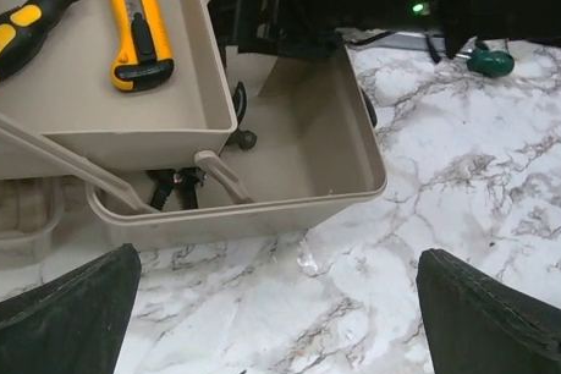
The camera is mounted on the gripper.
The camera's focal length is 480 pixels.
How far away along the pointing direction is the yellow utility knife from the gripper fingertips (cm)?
The yellow utility knife is 17.0 centimetres ahead.
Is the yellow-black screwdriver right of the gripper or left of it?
The yellow-black screwdriver? left.
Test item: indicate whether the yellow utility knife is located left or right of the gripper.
Left, no doubt.
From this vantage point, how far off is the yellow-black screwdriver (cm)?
Estimated at 26.0 centimetres.
